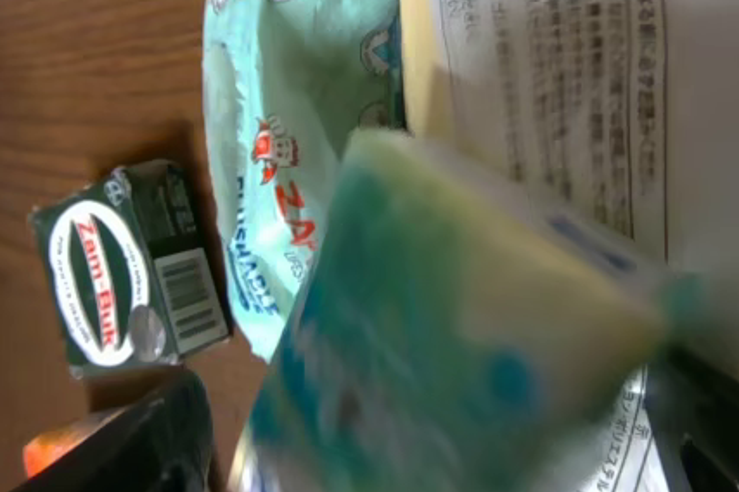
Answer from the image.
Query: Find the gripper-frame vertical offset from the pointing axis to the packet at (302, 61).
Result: Up: 5.0 centimeters
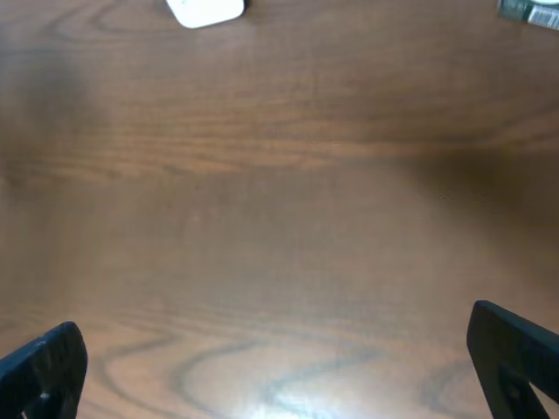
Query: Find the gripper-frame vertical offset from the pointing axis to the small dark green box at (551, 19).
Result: Up: 8.7 centimeters
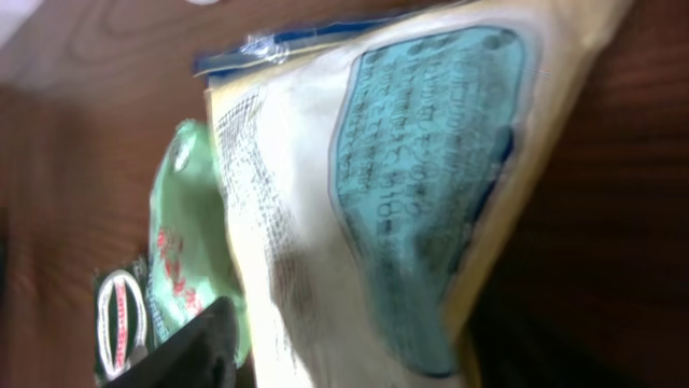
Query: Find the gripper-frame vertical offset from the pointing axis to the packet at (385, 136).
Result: Up: 4.6 centimeters
